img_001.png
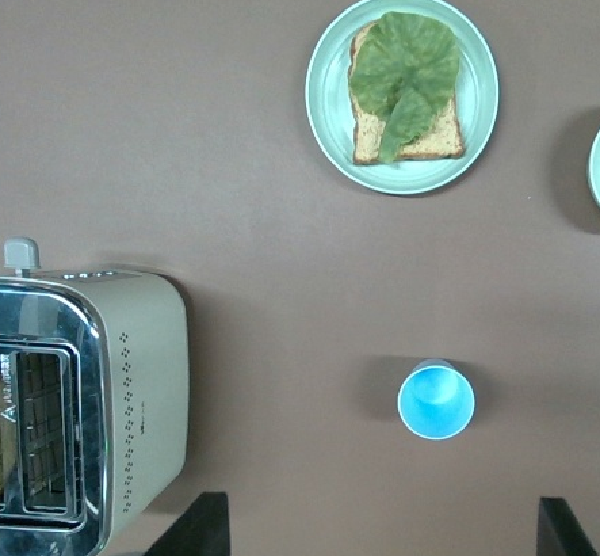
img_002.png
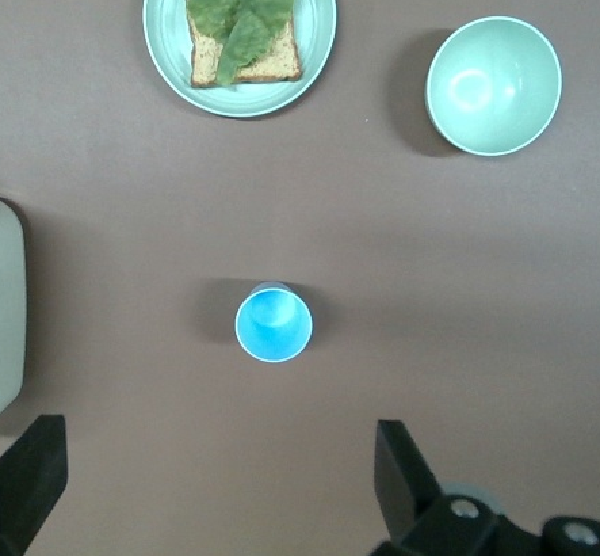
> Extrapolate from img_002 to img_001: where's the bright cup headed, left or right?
right
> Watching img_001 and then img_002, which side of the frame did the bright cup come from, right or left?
right
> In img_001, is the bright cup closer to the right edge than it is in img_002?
yes
